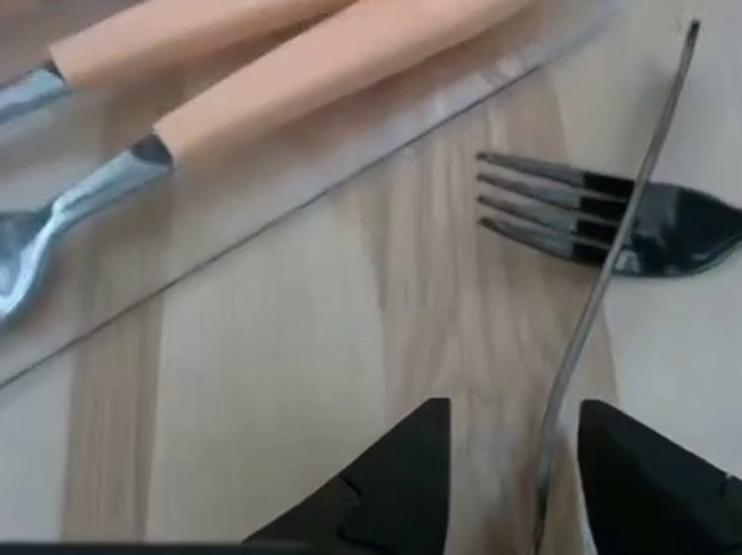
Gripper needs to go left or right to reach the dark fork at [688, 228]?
The answer is right.
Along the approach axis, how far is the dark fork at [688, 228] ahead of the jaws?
Estimated 0.035 m.
